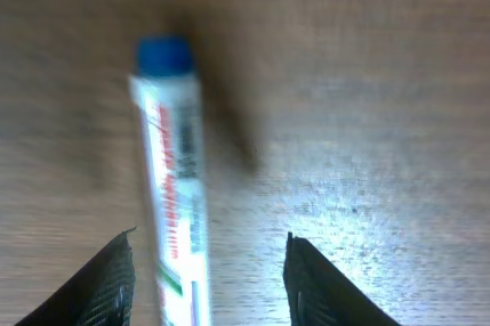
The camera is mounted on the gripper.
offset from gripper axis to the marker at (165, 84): 1.1 centimeters to the left, 4.2 centimeters up
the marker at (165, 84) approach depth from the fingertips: 1.2 centimeters
